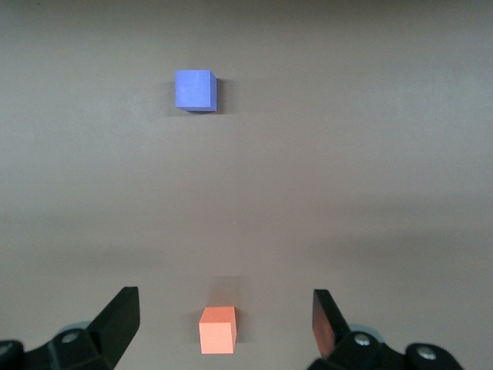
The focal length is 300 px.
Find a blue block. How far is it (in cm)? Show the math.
Pixel: (196, 86)
Endpoints: (196, 70), (196, 111)
Apparent span = 111 - 70 = 41 px
True span ~ 6.6 cm
Distance from the camera = focal length * true span / apparent span = 300 * 6.6 / 41 = 48.3 cm
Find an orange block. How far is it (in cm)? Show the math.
Pixel: (218, 321)
Endpoints: (199, 330), (236, 330)
Apparent span = 236 - 199 = 37 px
True span ~ 7.0 cm
Distance from the camera = focal length * true span / apparent span = 300 * 7.0 / 37 = 56.8 cm
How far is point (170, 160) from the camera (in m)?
0.58
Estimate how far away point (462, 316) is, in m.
0.58
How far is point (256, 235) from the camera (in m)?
0.59
